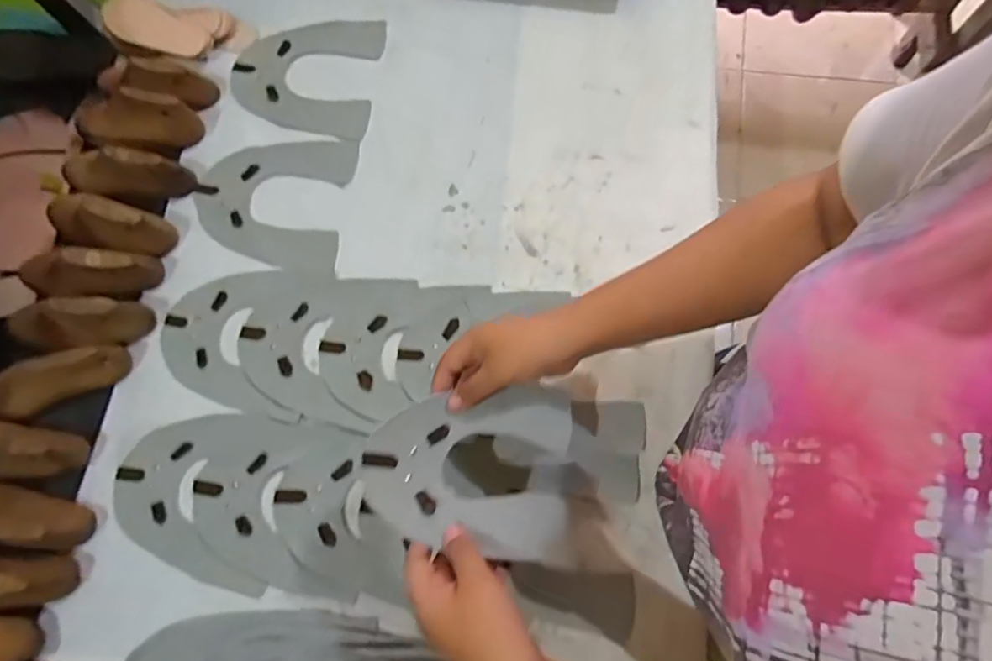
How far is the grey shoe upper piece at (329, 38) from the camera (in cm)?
60.8
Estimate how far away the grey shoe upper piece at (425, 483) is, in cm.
41.3
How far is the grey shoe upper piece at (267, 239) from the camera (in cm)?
56.8
